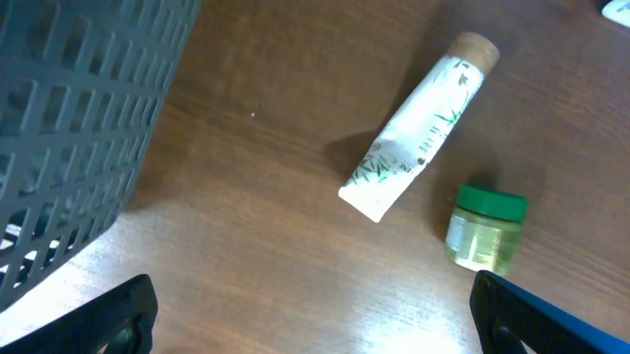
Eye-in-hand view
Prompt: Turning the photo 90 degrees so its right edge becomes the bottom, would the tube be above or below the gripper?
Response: below

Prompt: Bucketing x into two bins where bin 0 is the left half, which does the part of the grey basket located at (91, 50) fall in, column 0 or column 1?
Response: column 0

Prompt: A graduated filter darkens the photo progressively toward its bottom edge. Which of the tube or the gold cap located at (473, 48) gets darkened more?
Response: the tube

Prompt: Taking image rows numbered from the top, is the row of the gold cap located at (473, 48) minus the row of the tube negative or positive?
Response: negative

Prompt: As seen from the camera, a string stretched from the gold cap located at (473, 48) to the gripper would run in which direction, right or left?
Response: left

